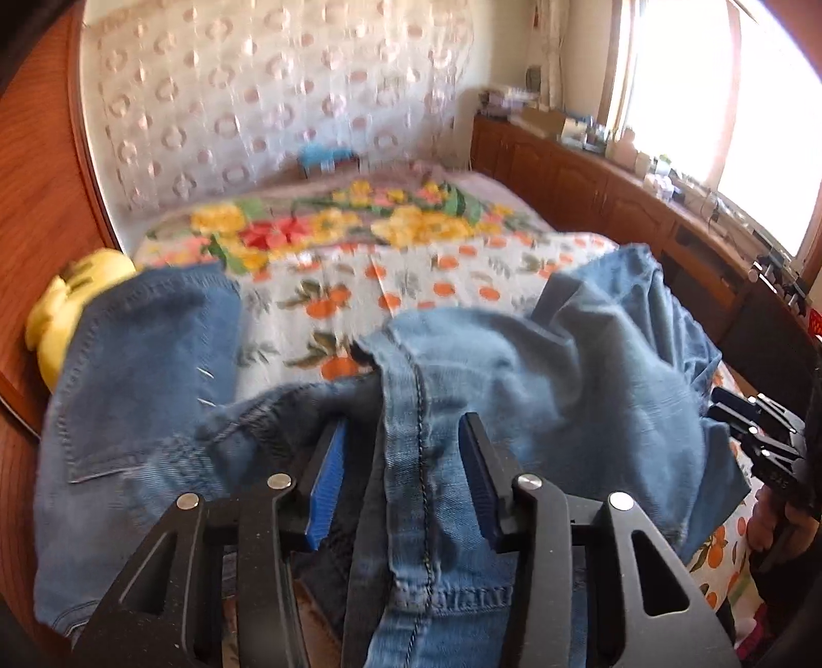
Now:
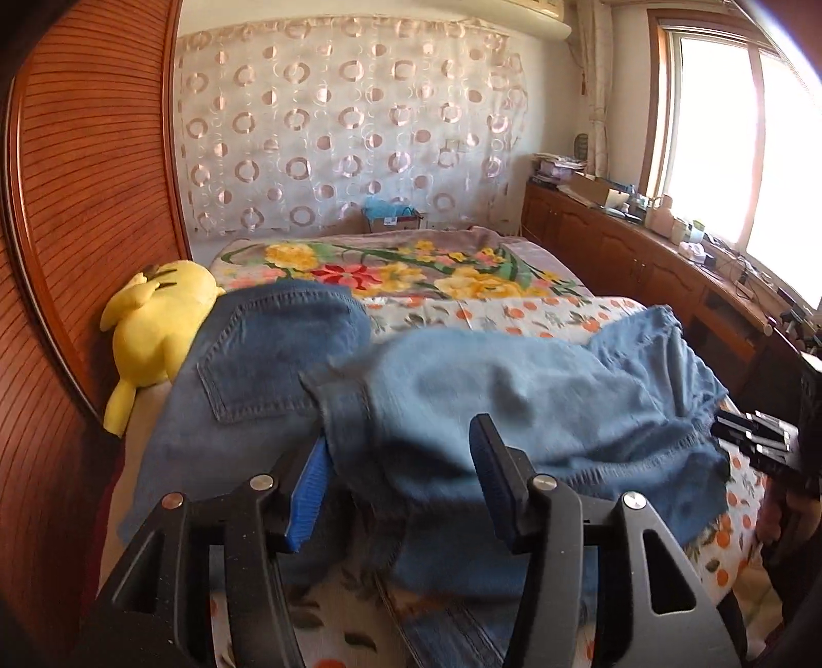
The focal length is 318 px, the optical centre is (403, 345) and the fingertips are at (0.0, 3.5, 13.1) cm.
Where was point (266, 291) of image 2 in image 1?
[116, 295]
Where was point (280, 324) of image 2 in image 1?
[131, 332]
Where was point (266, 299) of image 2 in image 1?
[118, 305]
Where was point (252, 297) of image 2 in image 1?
[105, 306]
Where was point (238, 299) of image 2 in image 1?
[93, 310]
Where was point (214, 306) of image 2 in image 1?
[80, 319]
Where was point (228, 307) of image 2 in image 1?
[86, 320]
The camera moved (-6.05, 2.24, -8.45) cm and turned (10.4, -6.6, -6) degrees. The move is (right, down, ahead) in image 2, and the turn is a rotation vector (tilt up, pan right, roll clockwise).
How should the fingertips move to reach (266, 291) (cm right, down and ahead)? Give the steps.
Match in image 1: (116, 295)
Lens distortion: too large to triangulate
Depth by eye ≈ 27.3 cm
Right of the camera ≈ -12.7 cm
Down from the camera ≈ -5.0 cm
Offset = (right, down, depth) − fingertips = (-12.7, -5.0, 27.3) − (0.0, 3.5, 13.1) = (-12.7, -8.5, 14.2) cm
Is that point where the fingertips would close? no
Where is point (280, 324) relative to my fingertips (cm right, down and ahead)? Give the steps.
Match in image 1: (131, 332)
Lens distortion: too large to triangulate
Depth by eye ≈ 25.7 cm
Right of the camera ≈ -10.5 cm
Down from the camera ≈ -1.8 cm
Offset = (right, down, depth) − fingertips = (-10.5, -1.8, 25.7) − (0.0, 3.5, 13.1) = (-10.5, -5.3, 12.6) cm
Is that point where the fingertips would close? no
